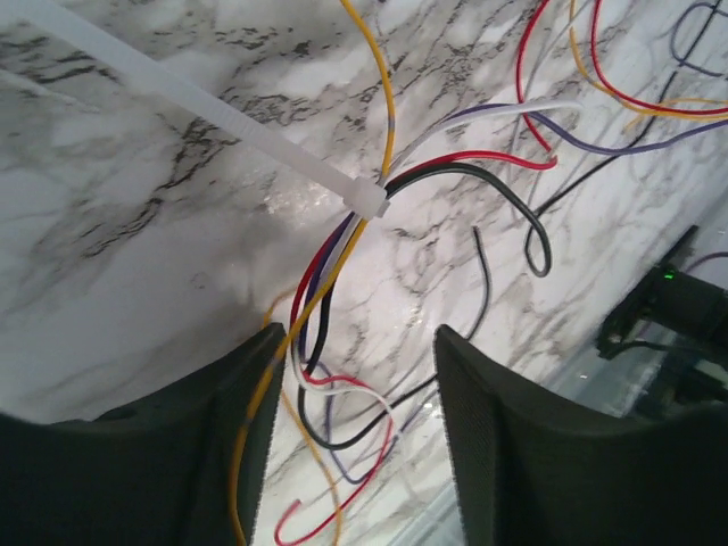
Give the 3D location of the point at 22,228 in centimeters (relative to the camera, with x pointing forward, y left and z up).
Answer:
(9.1, 7.0, 1.0)

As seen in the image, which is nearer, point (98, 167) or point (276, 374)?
point (98, 167)

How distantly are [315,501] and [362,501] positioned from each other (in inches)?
1.79

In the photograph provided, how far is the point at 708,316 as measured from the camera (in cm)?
43.9

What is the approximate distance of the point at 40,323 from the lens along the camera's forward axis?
0.101 metres

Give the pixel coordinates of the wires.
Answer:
(324,264)

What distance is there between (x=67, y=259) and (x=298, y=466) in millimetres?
137

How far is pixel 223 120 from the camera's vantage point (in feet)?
0.354

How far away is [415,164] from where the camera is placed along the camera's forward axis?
16.0cm

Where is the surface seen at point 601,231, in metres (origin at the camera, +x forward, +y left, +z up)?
(0.316, -0.170, 0.031)

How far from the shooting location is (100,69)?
0.088m

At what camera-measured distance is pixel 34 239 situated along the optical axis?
9.3cm

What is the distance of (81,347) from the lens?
0.110 m

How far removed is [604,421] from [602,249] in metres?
0.306

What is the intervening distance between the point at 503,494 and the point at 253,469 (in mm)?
63

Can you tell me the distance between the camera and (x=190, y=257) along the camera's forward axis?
0.118 m

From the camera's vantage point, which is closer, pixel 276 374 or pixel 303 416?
pixel 276 374

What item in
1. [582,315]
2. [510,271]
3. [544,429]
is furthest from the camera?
[582,315]
